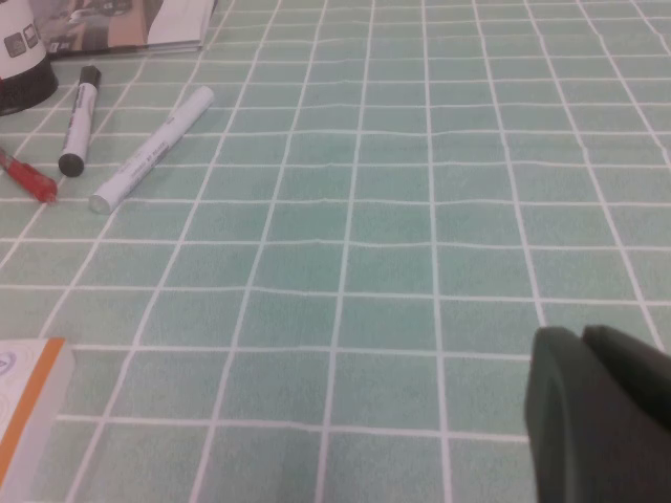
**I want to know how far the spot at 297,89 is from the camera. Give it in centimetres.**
approx. 49.1 centimetres

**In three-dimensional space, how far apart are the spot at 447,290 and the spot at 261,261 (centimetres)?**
approx. 9.9 centimetres

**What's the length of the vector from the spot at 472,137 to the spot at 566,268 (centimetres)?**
approx. 13.7 centimetres

